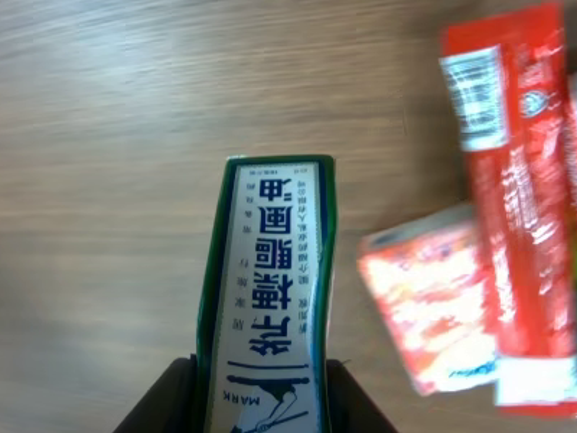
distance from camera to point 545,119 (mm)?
162 millimetres

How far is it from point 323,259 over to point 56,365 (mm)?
304 millimetres

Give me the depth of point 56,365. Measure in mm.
323 millimetres

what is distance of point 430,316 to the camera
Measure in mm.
203 millimetres

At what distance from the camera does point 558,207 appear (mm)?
171 millimetres

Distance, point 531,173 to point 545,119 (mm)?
19 millimetres

